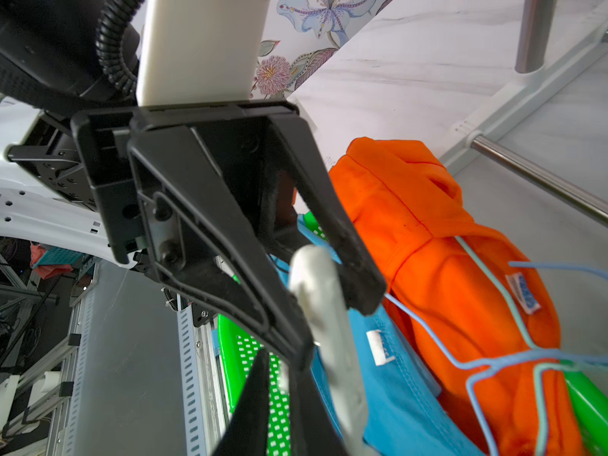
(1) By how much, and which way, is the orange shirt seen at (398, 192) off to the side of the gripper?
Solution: Roughly 11.0 centimetres right.
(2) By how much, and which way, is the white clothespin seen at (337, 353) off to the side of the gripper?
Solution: Roughly 1.9 centimetres right.
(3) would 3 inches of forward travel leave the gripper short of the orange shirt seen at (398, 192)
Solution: yes
